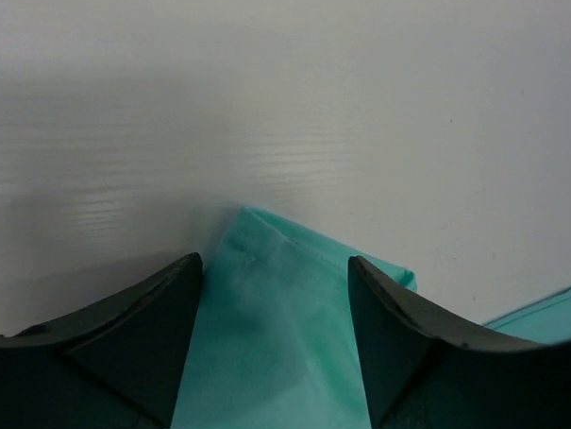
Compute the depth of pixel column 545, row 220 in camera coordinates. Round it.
around 33 cm

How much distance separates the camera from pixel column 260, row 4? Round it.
around 16 cm

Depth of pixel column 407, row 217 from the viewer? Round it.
around 22 cm

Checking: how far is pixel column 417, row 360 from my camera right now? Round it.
around 7 cm

